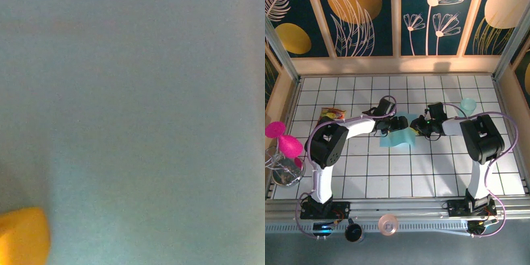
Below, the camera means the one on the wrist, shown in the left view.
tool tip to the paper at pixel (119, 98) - 4 centimeters
